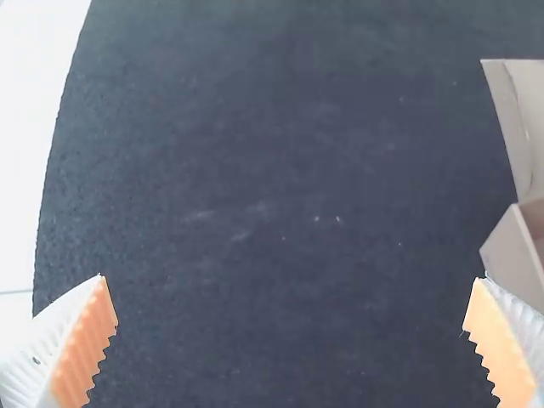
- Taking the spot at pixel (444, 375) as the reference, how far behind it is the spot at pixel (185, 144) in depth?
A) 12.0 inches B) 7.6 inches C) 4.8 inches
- C
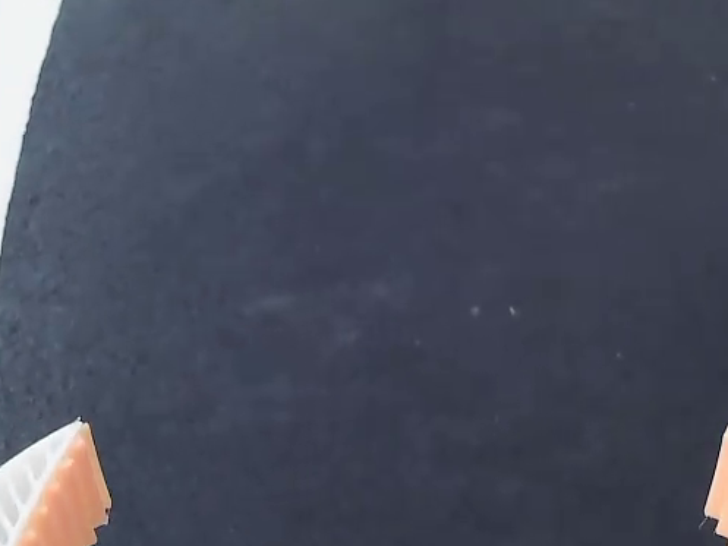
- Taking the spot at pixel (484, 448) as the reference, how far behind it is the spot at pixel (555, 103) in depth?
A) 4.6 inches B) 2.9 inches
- A
